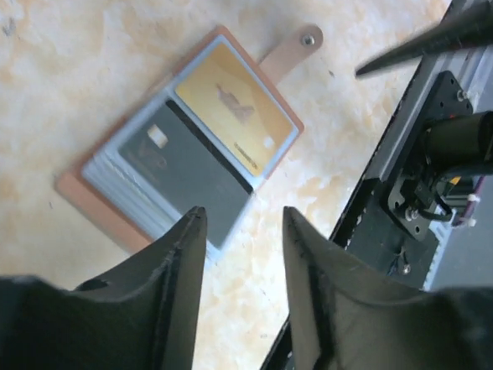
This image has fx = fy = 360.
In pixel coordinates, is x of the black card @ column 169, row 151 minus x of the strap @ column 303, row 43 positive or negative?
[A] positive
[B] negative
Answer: B
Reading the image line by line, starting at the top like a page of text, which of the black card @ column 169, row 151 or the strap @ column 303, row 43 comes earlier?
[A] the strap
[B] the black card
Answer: A
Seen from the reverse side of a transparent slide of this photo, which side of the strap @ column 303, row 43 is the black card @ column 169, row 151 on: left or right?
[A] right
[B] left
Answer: A
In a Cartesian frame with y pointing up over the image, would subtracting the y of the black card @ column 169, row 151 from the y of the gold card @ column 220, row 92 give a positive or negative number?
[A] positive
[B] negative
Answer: A
